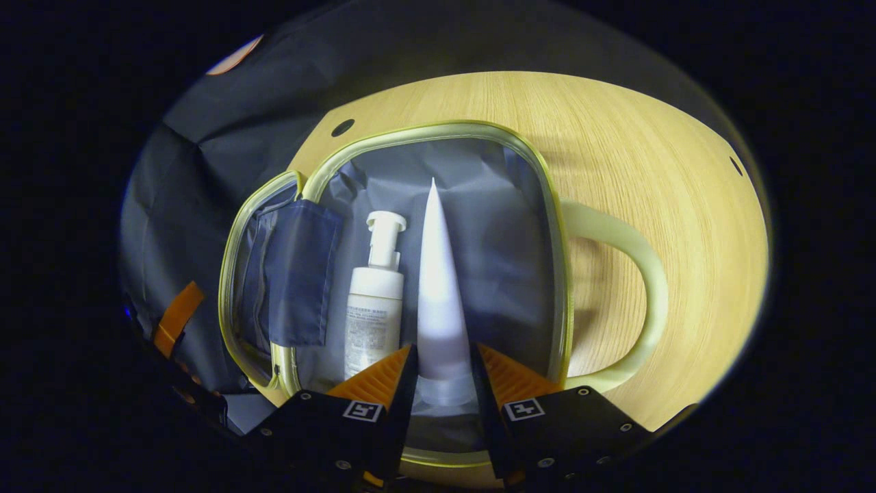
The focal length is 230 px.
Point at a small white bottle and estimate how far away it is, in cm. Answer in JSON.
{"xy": [372, 334], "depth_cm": 16.0}
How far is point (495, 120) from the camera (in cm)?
22.2
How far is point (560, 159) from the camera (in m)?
0.186
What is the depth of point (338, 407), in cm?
6.2
